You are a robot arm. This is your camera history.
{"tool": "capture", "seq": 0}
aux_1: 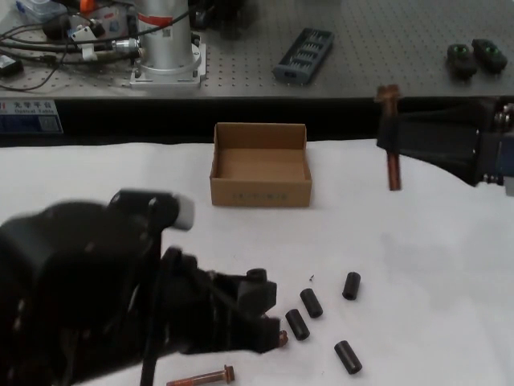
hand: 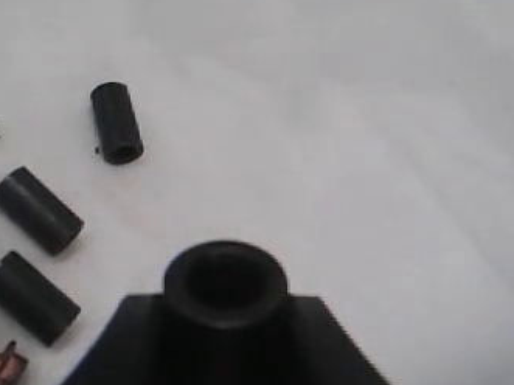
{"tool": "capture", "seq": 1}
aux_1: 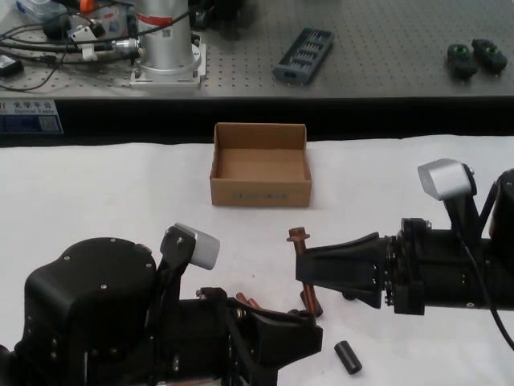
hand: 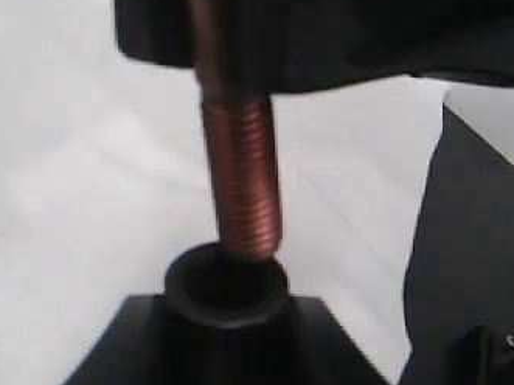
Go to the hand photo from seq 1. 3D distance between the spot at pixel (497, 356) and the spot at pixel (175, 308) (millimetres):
352
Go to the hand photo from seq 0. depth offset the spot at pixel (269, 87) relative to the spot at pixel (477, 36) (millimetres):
-127
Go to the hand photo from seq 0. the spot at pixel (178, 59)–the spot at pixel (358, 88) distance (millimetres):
113
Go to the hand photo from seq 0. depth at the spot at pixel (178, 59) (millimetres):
380
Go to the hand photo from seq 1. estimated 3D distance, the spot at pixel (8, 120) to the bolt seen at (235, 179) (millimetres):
246
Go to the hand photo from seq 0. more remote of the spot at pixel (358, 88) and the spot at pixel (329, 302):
spot at pixel (358, 88)
